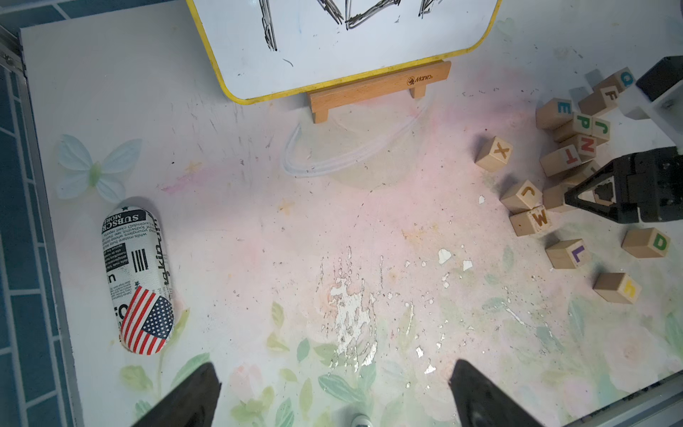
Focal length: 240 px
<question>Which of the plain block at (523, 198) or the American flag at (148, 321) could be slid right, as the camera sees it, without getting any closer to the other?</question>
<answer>the plain block</answer>
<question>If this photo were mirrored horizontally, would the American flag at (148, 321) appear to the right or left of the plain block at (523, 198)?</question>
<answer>right</answer>
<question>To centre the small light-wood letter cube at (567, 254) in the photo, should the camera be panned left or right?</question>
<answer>right</answer>
